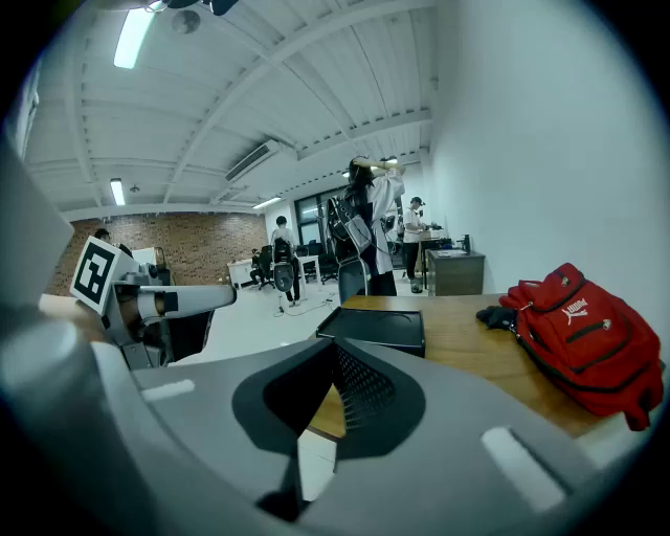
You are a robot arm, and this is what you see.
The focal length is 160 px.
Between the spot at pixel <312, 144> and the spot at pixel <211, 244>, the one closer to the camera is the spot at pixel <312, 144>.
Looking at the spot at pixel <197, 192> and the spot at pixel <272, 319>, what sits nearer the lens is the spot at pixel <272, 319>.
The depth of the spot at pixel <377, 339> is 1 ft.
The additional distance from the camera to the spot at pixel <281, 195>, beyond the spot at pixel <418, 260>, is 5 ft.
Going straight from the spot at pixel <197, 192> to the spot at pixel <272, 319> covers 13 ft.
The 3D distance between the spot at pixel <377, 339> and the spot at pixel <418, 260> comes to 11 ft.
